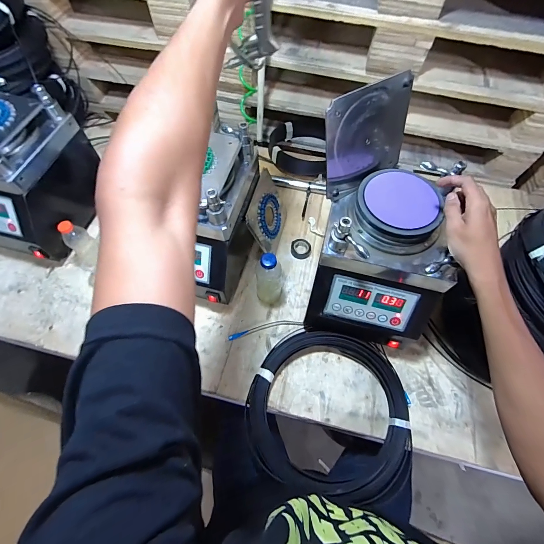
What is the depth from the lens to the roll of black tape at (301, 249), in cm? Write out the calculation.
Opposite edges: (301, 238), (301, 259)
Actual span across the line of sight ~ 5.7 cm
Span in pixels = 259 - 238 = 21 px
Focal length ~ 290 px
Depth = focal length * actual span / span in pixels = 290 * 5.7 / 21 = 78.7 cm
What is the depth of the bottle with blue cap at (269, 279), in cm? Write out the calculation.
Opposite edges: (267, 252), (271, 305)
Actual span across the line of sight ~ 11.9 cm
Span in pixels = sqrt((271 - 267)**2 + (305 - 252)**2) = 53 px
Depth = focal length * actual span / span in pixels = 290 * 11.9 / 53 = 65.1 cm
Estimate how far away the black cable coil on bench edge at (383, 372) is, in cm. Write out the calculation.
Opposite edges: (330, 332), (330, 499)
Actual span across the line of sight ~ 32.8 cm
Span in pixels = 499 - 332 = 167 px
Depth = focal length * actual span / span in pixels = 290 * 32.8 / 167 = 57.0 cm
